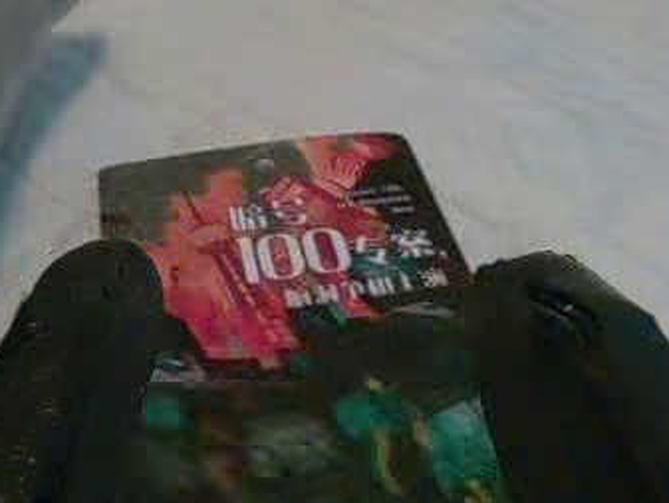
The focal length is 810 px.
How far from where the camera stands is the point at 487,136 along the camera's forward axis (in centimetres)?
42.1

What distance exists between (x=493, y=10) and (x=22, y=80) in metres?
0.300

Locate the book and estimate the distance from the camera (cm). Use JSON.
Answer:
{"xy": [310, 382], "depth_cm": 28.9}

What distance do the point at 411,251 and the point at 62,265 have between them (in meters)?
0.253

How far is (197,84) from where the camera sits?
1.444ft

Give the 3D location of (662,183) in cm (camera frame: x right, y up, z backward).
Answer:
(15.5, 3.2, -40.3)

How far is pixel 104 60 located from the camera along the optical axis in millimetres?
451

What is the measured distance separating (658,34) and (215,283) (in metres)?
0.341

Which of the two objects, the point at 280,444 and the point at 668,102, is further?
the point at 668,102

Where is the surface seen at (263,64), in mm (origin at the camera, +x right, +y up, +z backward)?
(-41, 106, -458)

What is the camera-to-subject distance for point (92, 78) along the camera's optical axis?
0.436 m

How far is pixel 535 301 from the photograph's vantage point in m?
0.084

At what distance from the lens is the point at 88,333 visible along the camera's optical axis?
0.244 ft

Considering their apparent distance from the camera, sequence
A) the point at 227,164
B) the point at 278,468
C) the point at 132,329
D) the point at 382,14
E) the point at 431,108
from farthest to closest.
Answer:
the point at 382,14 > the point at 431,108 > the point at 227,164 > the point at 278,468 > the point at 132,329

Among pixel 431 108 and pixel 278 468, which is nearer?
pixel 278 468

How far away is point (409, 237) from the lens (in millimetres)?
340

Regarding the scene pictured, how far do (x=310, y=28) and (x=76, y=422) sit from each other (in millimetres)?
453

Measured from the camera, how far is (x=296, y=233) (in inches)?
13.31
